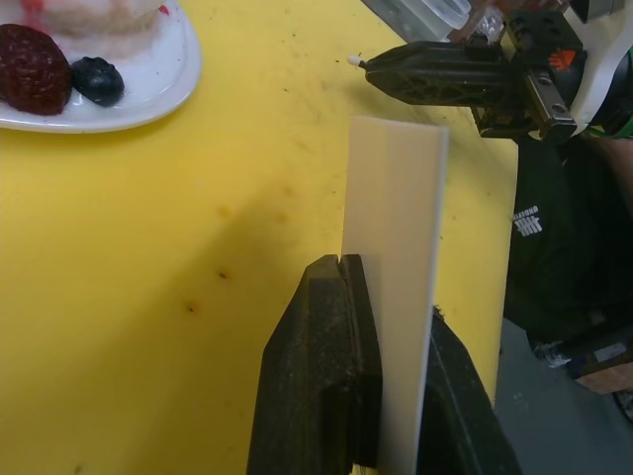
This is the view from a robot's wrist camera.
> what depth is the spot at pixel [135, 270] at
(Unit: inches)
4.1
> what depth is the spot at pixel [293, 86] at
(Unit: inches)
8.1
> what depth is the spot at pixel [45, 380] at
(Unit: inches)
3.1
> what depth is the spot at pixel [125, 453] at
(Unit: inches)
3.2
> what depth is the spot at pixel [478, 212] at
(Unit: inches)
9.6
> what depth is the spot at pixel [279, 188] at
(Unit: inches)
6.1
